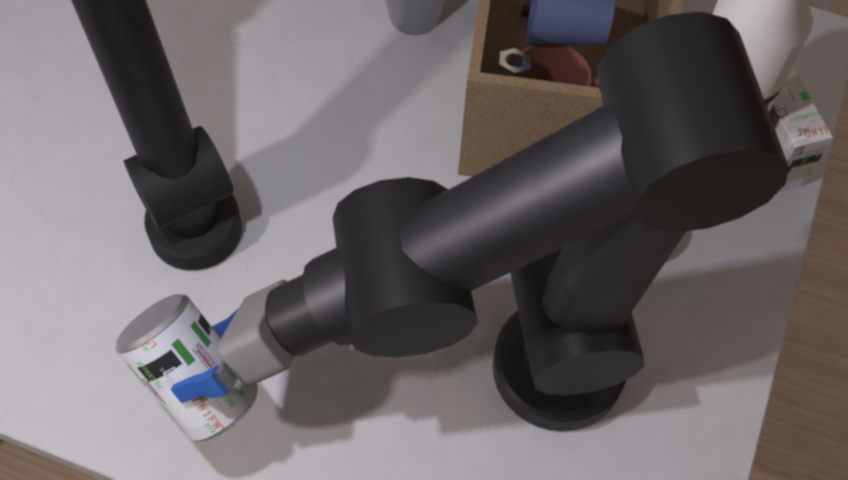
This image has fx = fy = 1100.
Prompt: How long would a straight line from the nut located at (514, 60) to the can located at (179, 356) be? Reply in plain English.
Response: Roughly 474 mm in a straight line.

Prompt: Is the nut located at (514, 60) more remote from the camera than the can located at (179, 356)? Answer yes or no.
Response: yes

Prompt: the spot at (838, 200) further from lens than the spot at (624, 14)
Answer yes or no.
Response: yes

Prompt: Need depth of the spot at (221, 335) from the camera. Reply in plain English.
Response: 970 mm or so.

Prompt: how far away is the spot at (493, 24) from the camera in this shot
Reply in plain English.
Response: Close to 1292 mm.

